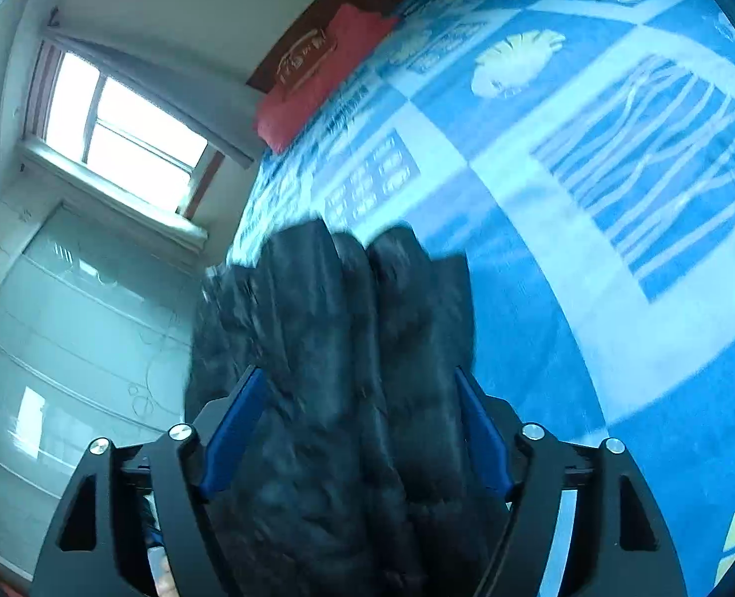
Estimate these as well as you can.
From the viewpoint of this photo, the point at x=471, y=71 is 280 mm away.
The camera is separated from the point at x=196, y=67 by 1102 mm.
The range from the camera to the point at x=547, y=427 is 114 mm.
